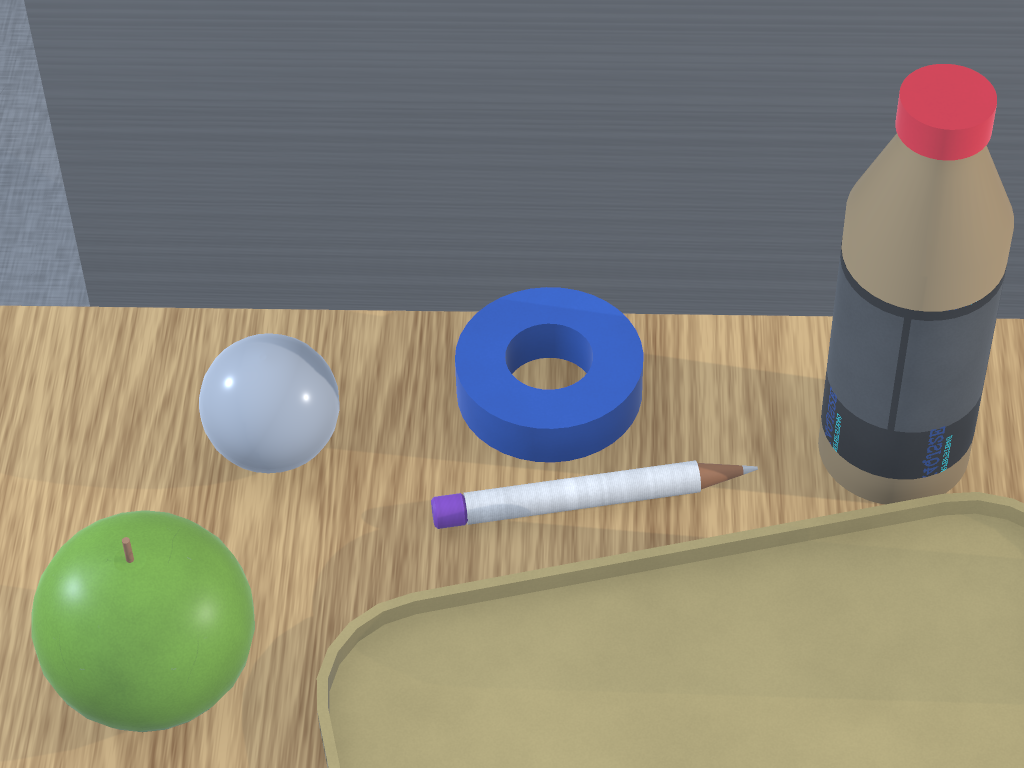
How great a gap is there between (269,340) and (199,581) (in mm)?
115

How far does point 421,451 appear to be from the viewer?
899 millimetres

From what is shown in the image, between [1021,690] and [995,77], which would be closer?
[1021,690]

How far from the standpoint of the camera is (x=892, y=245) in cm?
79.0

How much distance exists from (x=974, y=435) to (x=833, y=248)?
458 millimetres

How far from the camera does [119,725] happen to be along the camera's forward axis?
2.616ft

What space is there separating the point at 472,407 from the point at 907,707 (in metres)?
0.190

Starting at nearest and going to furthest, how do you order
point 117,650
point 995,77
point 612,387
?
point 117,650
point 612,387
point 995,77

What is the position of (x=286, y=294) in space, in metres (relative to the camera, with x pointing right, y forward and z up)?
(-0.126, 1.391, 0.050)

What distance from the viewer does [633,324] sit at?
938 millimetres

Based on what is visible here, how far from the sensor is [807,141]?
128.9cm

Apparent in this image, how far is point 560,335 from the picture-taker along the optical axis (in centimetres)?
91.7

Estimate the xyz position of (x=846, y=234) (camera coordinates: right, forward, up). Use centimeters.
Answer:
(10.9, 80.9, 4.9)

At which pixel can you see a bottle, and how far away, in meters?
[917, 295], 0.797 meters

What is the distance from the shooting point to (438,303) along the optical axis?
139.2 cm

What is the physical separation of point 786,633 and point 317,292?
60.0 centimetres

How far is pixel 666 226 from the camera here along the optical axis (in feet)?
4.395

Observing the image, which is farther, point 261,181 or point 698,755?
point 261,181
